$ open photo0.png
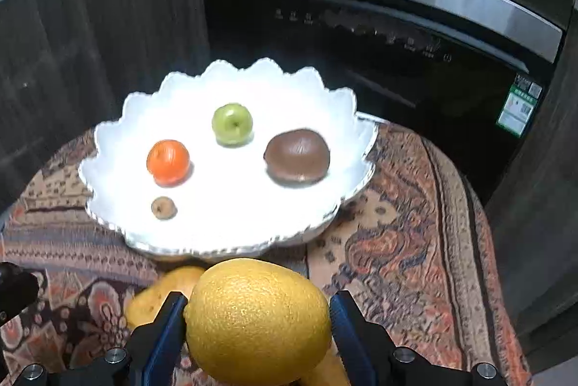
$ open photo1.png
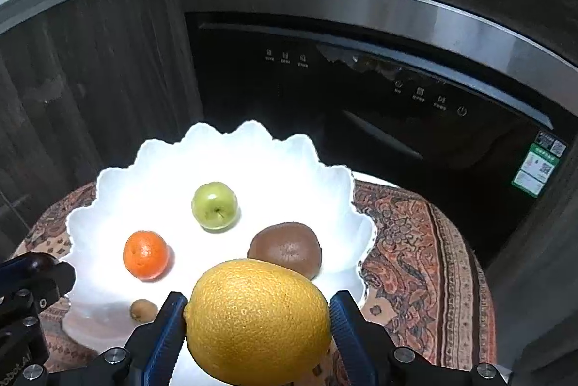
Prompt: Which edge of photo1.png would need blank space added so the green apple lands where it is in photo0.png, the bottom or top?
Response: bottom

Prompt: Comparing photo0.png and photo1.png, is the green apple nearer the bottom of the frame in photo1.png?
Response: yes

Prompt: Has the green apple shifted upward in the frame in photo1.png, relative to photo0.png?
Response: no

